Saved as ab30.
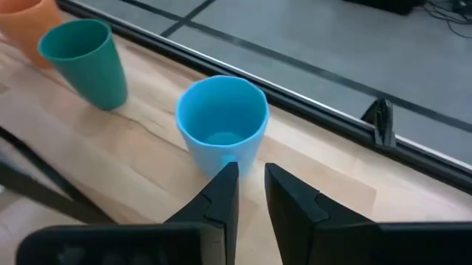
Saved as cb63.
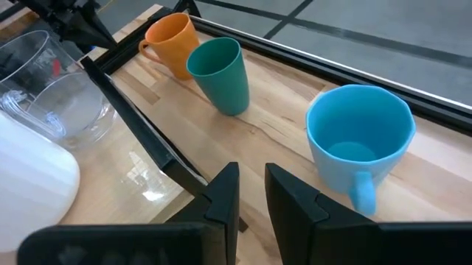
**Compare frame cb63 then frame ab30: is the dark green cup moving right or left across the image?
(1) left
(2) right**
1

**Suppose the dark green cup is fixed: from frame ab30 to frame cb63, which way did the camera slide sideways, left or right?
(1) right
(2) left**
2

